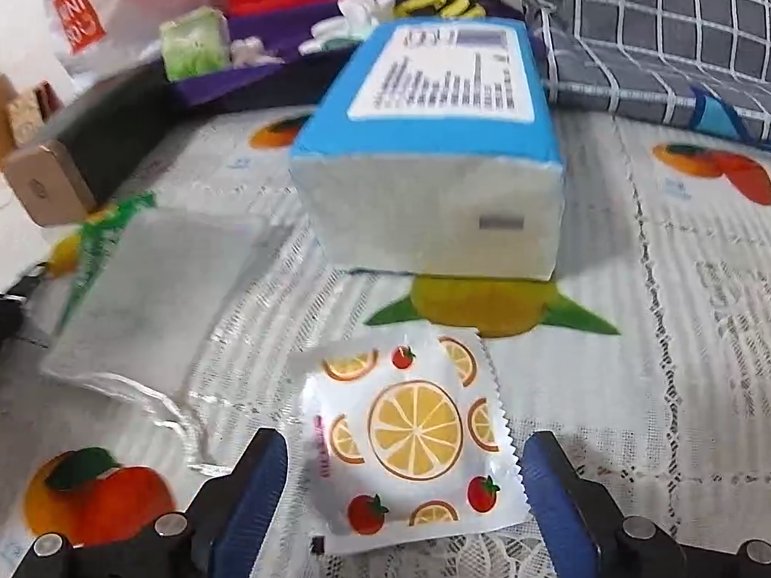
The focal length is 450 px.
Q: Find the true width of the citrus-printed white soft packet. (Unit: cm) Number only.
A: 6.1
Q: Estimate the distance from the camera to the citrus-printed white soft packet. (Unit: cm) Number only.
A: 12.4
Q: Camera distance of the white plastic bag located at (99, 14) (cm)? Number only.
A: 33.3
